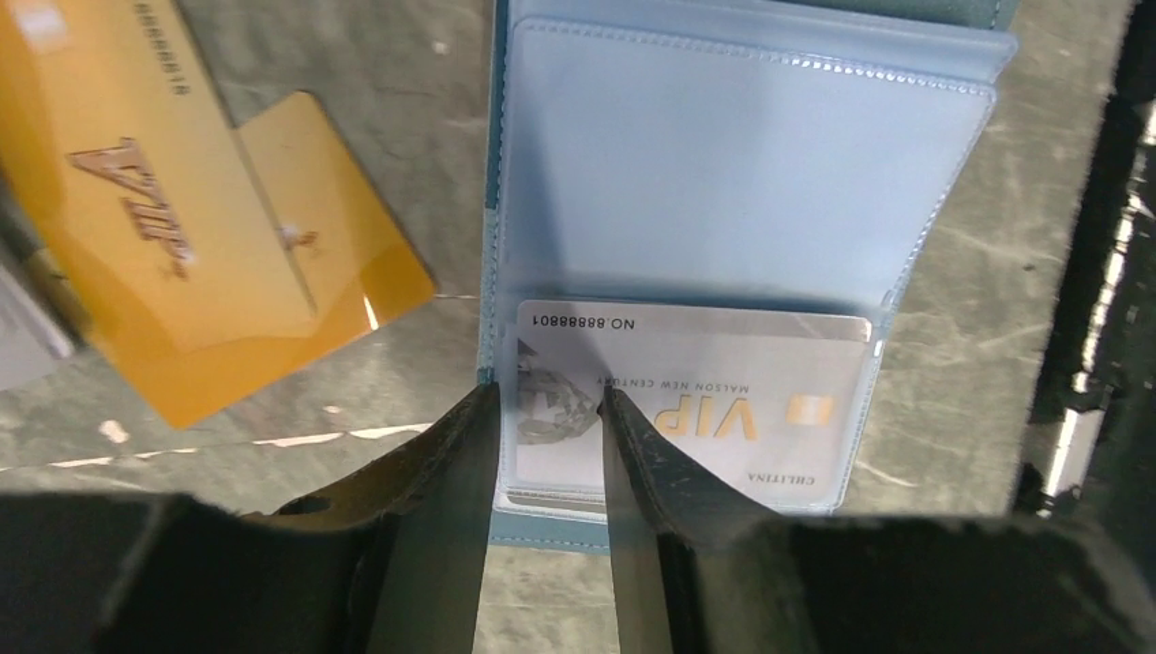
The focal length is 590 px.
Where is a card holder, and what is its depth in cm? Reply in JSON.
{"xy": [736, 142], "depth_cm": 12.2}
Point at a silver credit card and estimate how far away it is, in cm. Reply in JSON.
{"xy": [740, 378], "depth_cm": 14.6}
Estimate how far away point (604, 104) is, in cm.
12.0
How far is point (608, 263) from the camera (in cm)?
13.7
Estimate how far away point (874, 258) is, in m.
0.135
